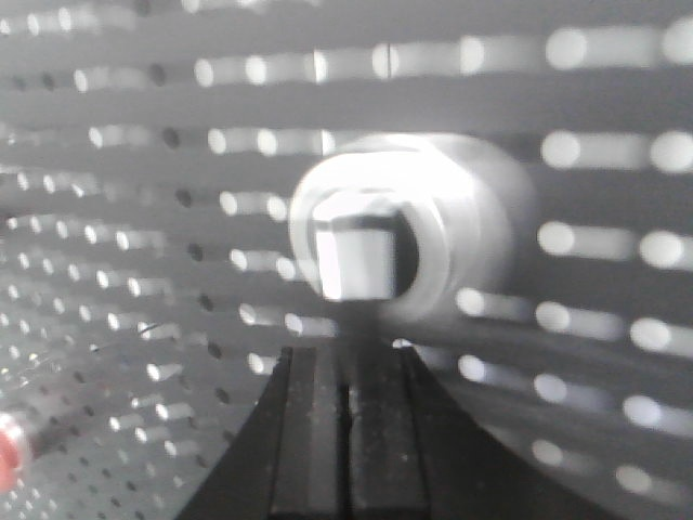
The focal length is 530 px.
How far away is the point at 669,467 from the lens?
11.6 cm

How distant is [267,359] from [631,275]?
0.102 m

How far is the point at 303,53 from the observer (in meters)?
0.123

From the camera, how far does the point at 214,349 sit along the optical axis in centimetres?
17.4

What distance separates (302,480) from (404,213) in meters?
0.061

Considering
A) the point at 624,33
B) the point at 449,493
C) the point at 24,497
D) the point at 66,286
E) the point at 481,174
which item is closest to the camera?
the point at 449,493

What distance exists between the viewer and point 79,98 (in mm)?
165

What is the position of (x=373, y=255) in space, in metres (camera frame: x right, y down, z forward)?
(0.005, 0.002, 0.104)

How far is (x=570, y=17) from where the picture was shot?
96 mm

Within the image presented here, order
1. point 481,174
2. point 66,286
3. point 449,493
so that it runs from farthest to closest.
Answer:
point 66,286
point 481,174
point 449,493

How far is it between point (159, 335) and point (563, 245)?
0.136 metres

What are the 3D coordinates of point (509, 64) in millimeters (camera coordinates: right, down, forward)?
(31, -34, 103)

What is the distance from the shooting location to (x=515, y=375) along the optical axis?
127mm

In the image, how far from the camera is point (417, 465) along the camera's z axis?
74mm

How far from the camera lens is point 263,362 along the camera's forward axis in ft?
0.543

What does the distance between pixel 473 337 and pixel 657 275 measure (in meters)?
0.042

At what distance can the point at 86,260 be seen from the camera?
0.194m

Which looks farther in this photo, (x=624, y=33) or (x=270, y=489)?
(x=624, y=33)

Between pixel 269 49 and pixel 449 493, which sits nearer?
pixel 449 493

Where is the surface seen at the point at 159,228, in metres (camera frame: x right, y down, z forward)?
(-0.058, -0.005, 0.167)

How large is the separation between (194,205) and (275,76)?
4.9cm

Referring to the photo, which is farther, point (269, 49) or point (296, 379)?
point (269, 49)

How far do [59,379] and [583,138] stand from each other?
0.752 feet
